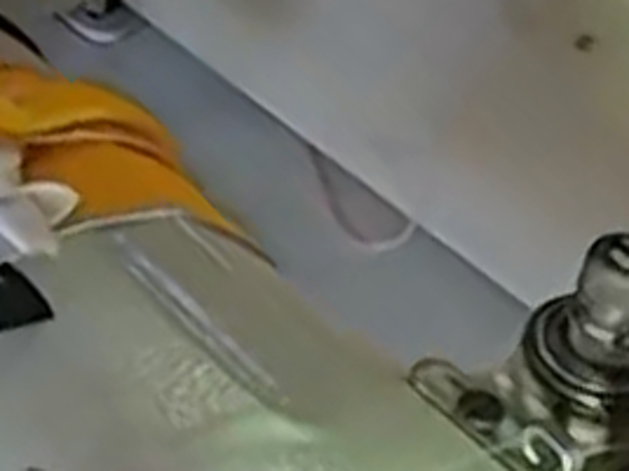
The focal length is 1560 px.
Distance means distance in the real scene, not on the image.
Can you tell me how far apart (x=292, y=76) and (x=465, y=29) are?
0.277 ft

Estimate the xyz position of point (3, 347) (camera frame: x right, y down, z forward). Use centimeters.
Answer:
(-5.0, 1.8, 24.8)

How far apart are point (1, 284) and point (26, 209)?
0.02 m

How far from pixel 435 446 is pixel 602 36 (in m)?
0.18

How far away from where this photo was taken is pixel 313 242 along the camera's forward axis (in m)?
0.51

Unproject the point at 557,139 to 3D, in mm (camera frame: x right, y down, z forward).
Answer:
(65, -26, 416)

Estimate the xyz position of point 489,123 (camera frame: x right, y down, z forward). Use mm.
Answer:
(48, -31, 432)

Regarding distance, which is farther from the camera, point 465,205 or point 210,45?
point 210,45

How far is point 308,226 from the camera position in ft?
1.69

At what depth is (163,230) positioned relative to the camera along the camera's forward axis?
0.27 m

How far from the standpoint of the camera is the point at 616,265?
24.5 centimetres

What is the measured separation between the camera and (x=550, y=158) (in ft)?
1.38

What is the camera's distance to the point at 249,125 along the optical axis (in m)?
0.52

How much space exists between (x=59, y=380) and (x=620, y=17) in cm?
19.7

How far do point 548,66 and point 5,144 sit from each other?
18.7 cm

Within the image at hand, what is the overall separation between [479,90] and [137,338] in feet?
0.65

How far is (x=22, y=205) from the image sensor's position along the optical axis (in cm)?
26.2

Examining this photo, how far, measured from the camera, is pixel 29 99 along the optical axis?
0.910ft

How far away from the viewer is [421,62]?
0.45 metres
